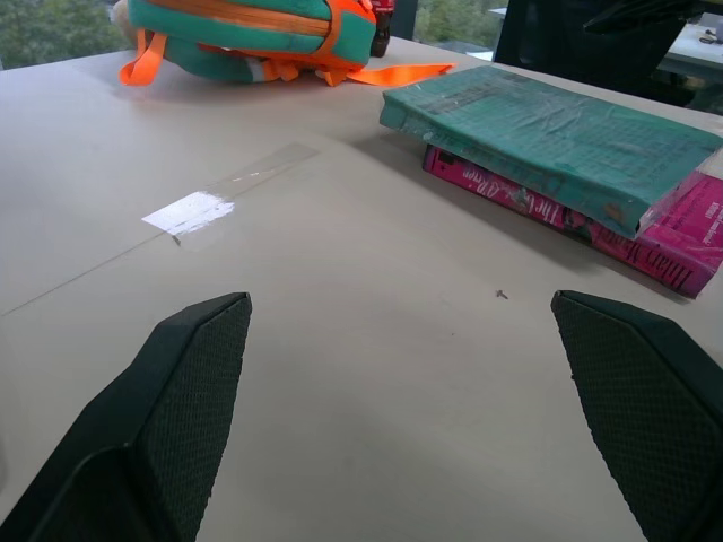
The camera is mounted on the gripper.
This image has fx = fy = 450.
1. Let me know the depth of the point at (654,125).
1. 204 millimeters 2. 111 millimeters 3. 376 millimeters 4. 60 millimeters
3
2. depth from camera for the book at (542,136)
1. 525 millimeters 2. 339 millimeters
2
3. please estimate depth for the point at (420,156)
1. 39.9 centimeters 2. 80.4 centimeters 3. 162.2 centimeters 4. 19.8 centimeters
1
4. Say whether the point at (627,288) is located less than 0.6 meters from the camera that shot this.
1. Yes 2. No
1
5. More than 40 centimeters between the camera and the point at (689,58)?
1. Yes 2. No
1
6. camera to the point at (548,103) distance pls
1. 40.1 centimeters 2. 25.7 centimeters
1
